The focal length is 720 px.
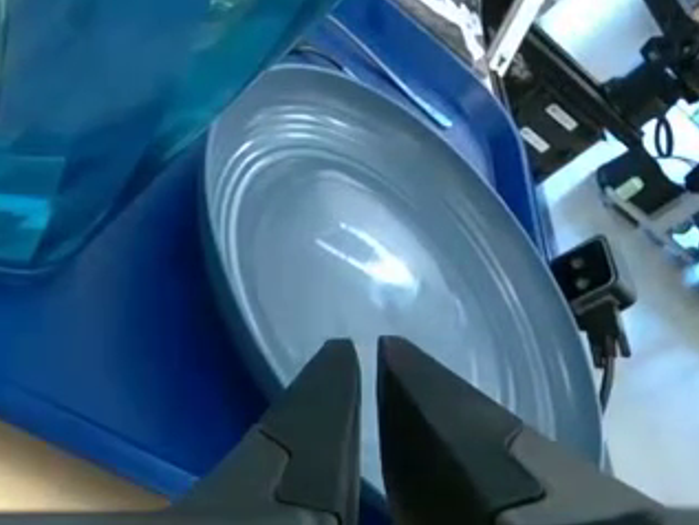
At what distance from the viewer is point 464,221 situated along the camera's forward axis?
0.433 metres

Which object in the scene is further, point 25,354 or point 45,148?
point 25,354

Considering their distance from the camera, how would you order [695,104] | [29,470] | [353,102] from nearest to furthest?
[29,470], [353,102], [695,104]

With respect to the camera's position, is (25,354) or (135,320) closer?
(25,354)

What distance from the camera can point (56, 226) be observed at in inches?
8.16

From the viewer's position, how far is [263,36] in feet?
0.519

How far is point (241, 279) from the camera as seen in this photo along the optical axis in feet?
0.922

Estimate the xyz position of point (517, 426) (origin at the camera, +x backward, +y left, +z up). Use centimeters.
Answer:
(-7.6, -1.7, -1.7)

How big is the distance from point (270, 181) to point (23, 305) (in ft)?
0.463

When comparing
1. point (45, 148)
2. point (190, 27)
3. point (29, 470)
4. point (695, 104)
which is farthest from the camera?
point (695, 104)

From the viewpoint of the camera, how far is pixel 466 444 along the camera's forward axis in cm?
7.2

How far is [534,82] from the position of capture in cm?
87.2

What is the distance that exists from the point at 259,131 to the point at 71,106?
0.573 feet

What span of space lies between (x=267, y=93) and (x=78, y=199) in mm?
167

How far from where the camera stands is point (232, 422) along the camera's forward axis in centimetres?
25.9

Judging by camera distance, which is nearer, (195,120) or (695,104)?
(195,120)

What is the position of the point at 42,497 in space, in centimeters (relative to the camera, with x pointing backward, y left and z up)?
(-19.9, 8.8, -6.7)

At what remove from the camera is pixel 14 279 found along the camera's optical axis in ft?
0.736

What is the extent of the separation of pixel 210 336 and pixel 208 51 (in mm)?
141

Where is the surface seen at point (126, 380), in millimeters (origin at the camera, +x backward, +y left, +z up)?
(-237, 76, -40)

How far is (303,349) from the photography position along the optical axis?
0.974 feet

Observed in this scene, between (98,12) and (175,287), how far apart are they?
14.3cm

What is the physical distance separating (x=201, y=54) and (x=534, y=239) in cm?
36.6
